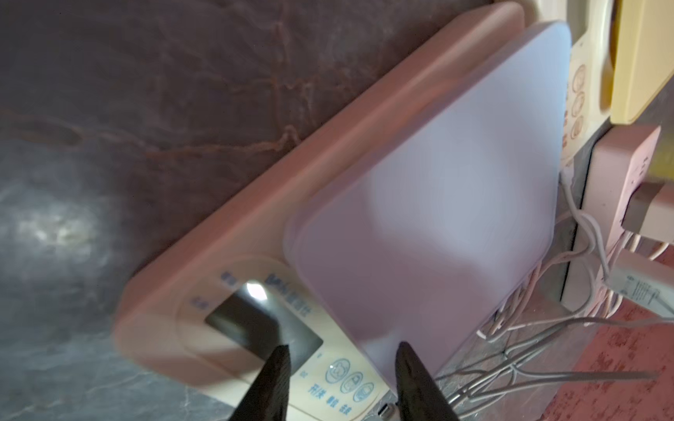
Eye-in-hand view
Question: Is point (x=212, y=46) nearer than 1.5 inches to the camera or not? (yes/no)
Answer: No.

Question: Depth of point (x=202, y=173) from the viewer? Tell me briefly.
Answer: That's 3.2 inches.

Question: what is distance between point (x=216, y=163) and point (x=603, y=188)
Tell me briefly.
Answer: That's roughly 12.1 inches.

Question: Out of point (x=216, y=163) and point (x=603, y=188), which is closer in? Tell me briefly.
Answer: I'd say point (x=216, y=163).

